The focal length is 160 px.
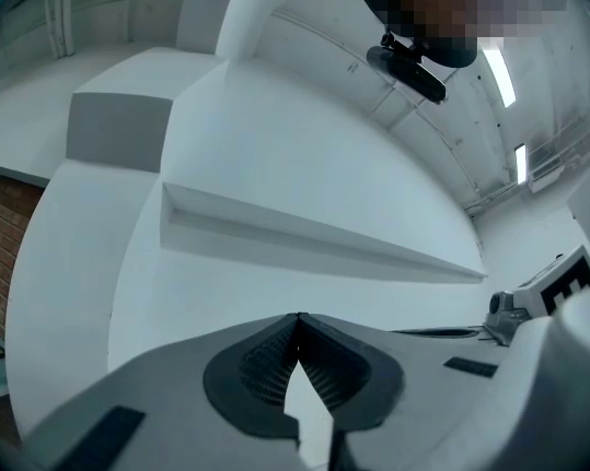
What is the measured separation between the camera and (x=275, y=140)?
62.9 centimetres

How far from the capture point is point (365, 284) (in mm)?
760

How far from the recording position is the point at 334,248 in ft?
2.476

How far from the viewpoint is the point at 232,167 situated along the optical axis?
0.487 meters

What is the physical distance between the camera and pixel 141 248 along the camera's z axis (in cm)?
32.9

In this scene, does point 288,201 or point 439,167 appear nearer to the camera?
point 288,201

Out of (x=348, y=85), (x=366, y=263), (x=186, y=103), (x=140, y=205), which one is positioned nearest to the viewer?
(x=140, y=205)

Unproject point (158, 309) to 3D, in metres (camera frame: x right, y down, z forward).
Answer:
(-0.401, 0.220, 0.379)

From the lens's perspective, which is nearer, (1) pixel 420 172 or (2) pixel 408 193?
(2) pixel 408 193

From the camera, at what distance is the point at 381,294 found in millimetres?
785

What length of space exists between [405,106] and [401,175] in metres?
1.002

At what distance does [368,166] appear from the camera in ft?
2.988

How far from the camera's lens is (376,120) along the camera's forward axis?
1547mm

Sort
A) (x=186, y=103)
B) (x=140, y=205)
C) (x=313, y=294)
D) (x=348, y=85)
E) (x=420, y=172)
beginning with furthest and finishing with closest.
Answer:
(x=420, y=172) → (x=348, y=85) → (x=313, y=294) → (x=186, y=103) → (x=140, y=205)

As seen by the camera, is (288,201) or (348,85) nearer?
(288,201)

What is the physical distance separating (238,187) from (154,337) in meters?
0.512

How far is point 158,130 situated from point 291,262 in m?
0.599

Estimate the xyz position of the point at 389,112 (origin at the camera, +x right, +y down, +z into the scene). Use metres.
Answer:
(1.039, -1.364, 1.424)

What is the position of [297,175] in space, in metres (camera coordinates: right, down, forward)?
(0.008, -0.227, 0.600)

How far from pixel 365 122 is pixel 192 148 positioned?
1514 millimetres

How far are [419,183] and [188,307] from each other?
190.1 cm

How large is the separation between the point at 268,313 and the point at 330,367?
50.7 centimetres

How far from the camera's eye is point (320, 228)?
61.1 cm
